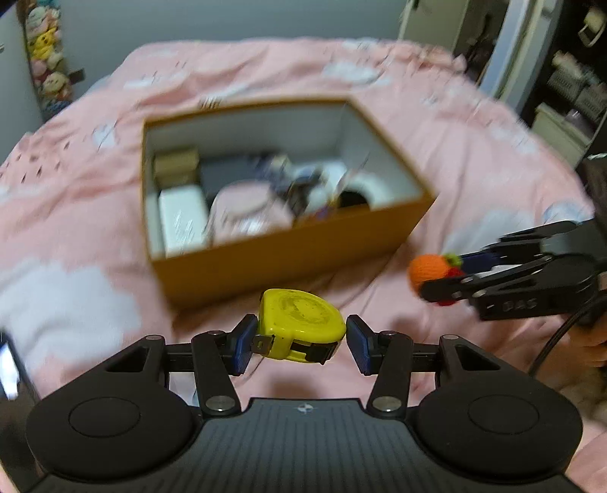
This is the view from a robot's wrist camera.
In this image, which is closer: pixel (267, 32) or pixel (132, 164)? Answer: pixel (132, 164)
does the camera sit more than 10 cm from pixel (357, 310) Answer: Yes
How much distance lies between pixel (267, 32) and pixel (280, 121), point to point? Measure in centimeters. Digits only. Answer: 172.9
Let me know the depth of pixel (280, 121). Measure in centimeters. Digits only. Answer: 37.2
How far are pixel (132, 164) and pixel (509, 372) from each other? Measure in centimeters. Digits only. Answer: 43.3
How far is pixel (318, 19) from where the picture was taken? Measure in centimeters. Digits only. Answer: 146.1
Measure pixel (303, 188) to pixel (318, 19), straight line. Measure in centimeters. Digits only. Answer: 191.5
